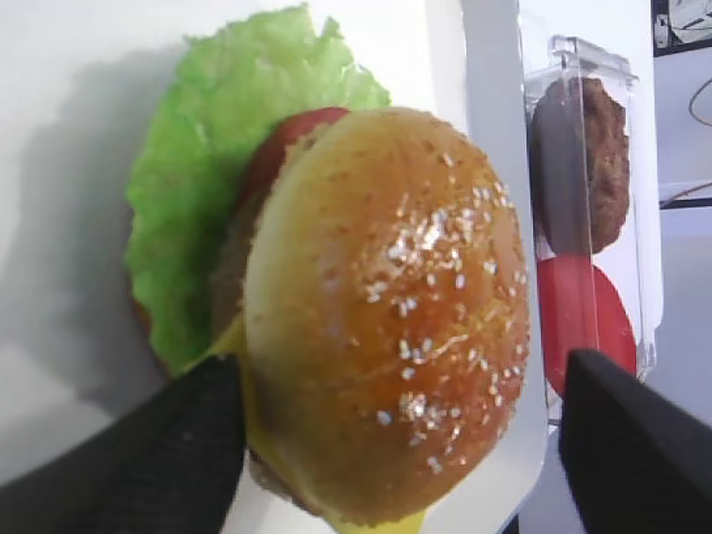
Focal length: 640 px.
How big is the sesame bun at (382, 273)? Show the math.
Real size ≈ 7.9 cm
Edges: (363, 113), (411, 512)
Apparent size = √((411 - 363)² + (512 - 113)²) = 402 px
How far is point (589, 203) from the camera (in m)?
0.31
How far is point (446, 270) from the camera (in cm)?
12.1
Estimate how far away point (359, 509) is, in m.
0.12
